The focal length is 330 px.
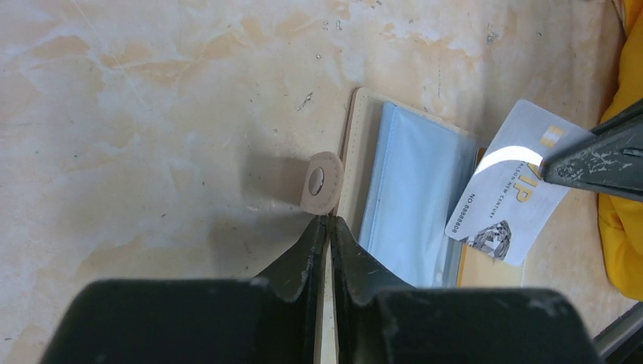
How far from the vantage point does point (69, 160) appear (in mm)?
106

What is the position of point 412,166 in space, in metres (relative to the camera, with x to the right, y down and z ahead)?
(0.044, -0.008, 0.167)

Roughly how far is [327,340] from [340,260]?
0.028 metres

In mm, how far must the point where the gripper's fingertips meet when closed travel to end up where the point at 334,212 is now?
7

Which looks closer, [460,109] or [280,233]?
[280,233]

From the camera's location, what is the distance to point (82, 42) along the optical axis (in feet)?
0.348

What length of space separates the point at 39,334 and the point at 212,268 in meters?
0.056

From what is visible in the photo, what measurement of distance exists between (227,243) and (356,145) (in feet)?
0.242

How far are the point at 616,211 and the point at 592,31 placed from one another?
6.03 inches

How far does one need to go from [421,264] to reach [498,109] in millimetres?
119

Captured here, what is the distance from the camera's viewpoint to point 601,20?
0.278m

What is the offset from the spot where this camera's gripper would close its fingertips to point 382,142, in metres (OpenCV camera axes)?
(0.027, -0.038, 0.009)

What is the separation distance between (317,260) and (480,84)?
0.559 feet

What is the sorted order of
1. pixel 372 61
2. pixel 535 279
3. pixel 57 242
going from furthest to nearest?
pixel 535 279 → pixel 372 61 → pixel 57 242

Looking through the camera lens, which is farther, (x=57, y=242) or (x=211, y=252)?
(x=211, y=252)

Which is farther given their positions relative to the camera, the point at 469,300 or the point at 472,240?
the point at 472,240

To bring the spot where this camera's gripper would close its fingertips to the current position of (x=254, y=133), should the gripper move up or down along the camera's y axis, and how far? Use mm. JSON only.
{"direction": "up", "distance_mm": 40}

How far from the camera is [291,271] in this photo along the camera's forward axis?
0.084 m

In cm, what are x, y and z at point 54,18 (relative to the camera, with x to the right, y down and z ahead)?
(-8.6, -5.2, 10.2)

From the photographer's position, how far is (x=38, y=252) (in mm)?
104

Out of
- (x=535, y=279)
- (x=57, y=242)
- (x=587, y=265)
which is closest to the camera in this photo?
(x=57, y=242)

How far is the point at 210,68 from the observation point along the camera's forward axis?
0.126m

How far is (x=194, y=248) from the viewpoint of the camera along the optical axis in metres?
0.127

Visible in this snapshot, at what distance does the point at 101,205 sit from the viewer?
0.111 meters

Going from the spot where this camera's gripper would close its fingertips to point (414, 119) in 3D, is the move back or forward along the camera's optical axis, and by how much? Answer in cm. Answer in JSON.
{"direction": "forward", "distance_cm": 1.9}

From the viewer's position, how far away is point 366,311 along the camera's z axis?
1.57 inches

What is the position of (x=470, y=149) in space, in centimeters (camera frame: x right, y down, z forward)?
(8.6, -1.9, 19.5)
